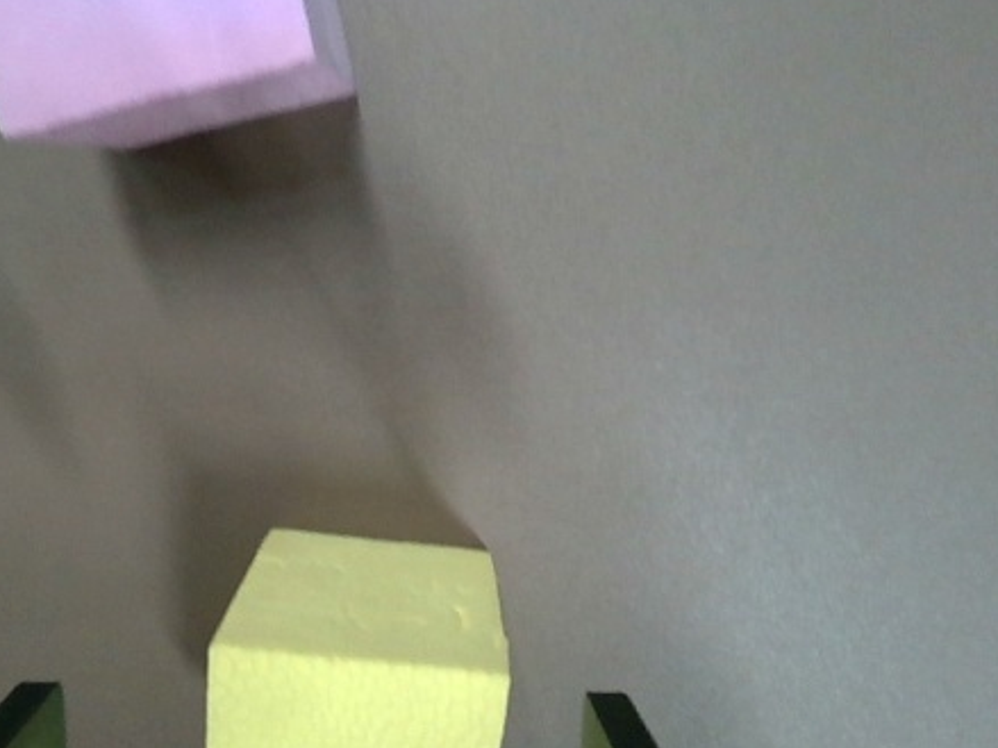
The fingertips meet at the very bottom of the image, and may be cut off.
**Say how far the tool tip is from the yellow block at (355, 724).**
10 mm

